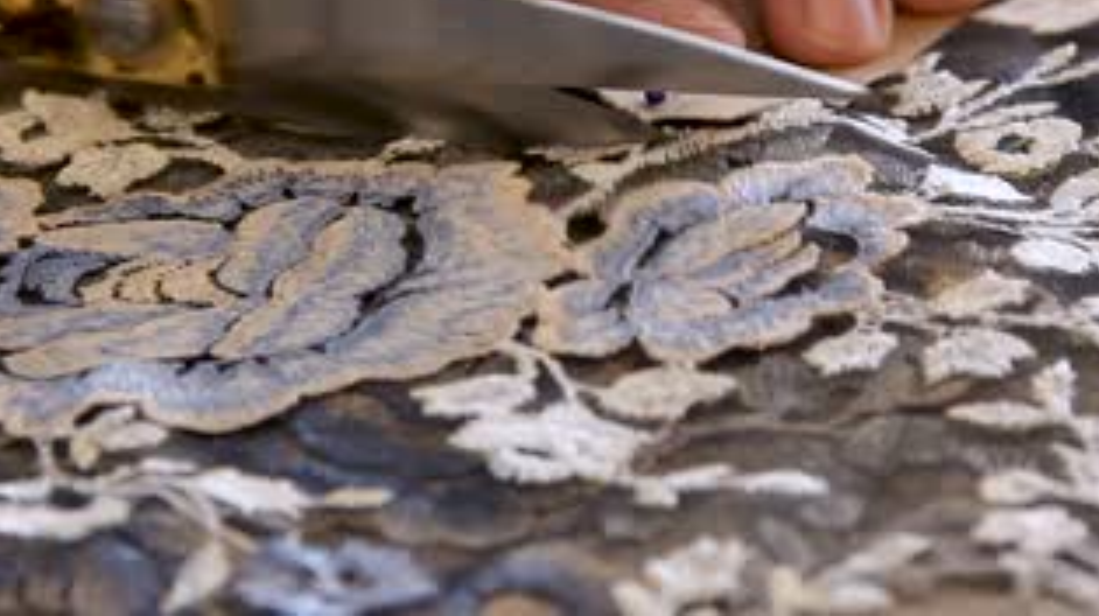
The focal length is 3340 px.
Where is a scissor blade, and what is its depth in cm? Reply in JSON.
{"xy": [470, 33], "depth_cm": 46.4}
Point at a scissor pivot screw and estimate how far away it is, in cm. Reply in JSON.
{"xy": [127, 12], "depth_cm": 49.8}
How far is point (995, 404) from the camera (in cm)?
41.2
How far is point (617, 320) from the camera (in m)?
0.435
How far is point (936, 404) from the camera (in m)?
0.414
